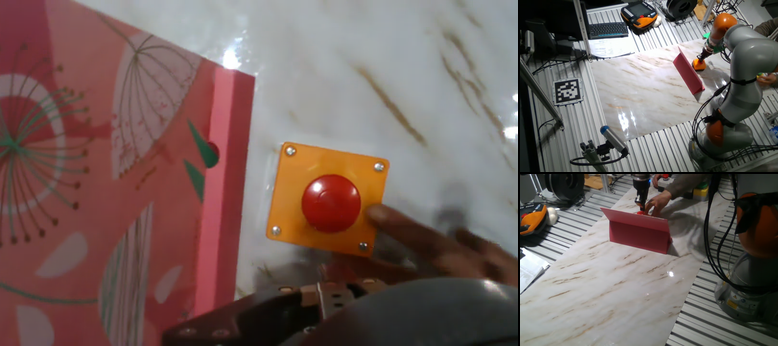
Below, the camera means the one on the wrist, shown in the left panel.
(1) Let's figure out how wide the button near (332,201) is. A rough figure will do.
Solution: roughly 5 centimeters
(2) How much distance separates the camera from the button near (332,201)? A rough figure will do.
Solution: roughly 36 centimeters
